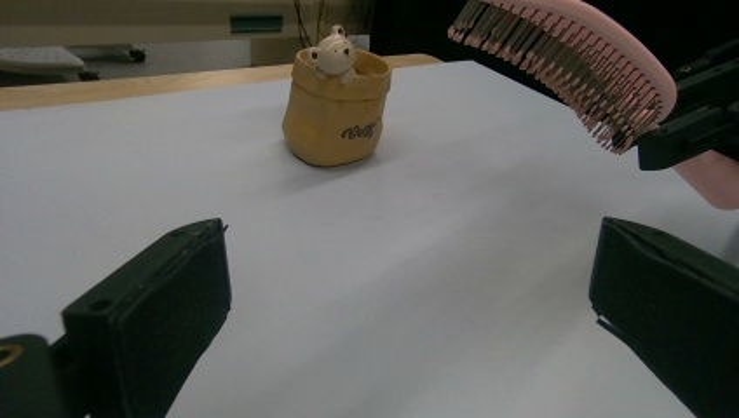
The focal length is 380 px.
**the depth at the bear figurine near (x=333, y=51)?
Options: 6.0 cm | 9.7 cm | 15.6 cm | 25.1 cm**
25.1 cm

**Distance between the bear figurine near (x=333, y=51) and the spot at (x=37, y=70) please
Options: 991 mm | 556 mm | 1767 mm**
1767 mm

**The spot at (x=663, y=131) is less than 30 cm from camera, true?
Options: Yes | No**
Yes

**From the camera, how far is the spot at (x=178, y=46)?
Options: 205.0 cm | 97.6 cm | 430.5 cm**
205.0 cm

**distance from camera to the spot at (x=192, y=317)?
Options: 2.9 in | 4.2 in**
2.9 in

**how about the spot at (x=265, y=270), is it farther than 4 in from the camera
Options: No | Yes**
Yes

